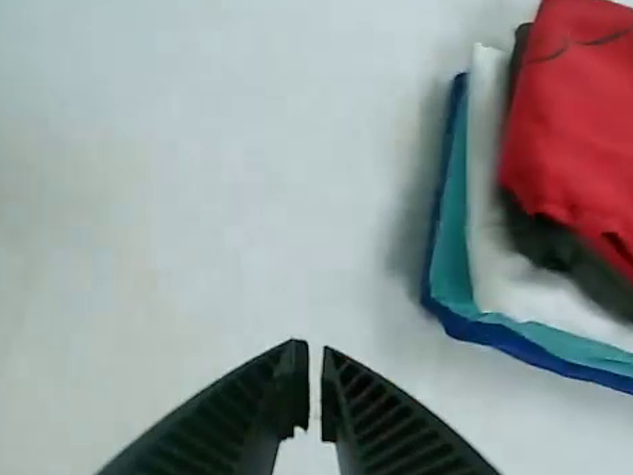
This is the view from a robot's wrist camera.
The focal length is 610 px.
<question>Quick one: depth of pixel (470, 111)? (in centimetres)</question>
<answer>About 28.5 cm from the camera.</answer>
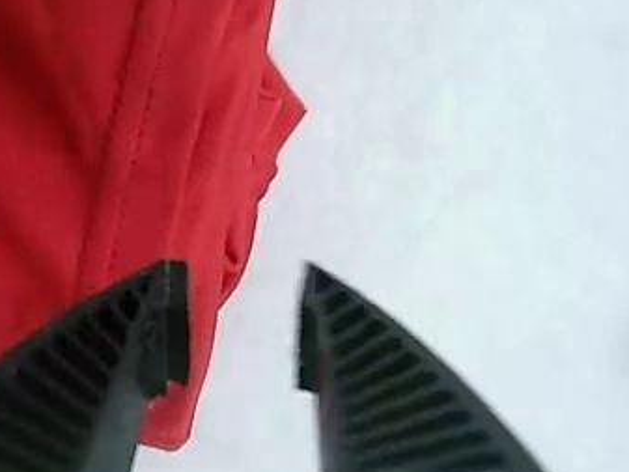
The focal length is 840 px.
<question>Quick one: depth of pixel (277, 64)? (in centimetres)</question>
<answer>About 19.5 cm from the camera.</answer>
